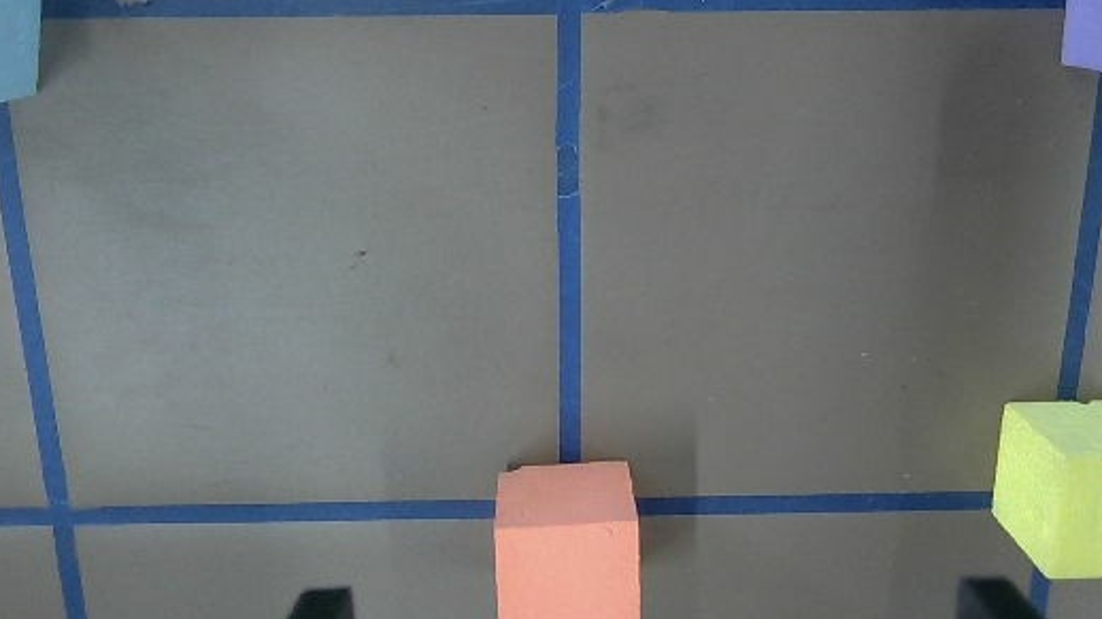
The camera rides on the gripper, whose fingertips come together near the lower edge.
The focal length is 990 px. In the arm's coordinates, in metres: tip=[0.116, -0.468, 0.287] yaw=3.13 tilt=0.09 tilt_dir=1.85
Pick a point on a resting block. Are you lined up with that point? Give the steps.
Resting block: pixel (1098, 481)
Going straight down, the gripper lands at: (590, 254)
Offset right in the image ~ 0.211 m
Offset up in the image ~ -0.092 m
Image right, in the arm's axes = (cos(yaw), sin(yaw)) = (cos(3.13), sin(3.13)) = (-1.000, 0.012)
Image up, in the arm's axes = (-sin(yaw), cos(yaw)) = (-0.012, -1.000)
Move = offset right * image right + offset up * image up = 0.211 * (-1.000, 0.012) + (-0.092) * (-0.012, -1.000) = (-0.210, 0.095) m
Target = tip + move = (0.116, -0.468) + (-0.210, 0.095) = (-0.094, -0.373) m
Distance to move = sqrt((-0.210)**2 + 0.095**2) = 0.230 m
Lined up (within 0.02 m)? 0.230 >= 0.02, so no
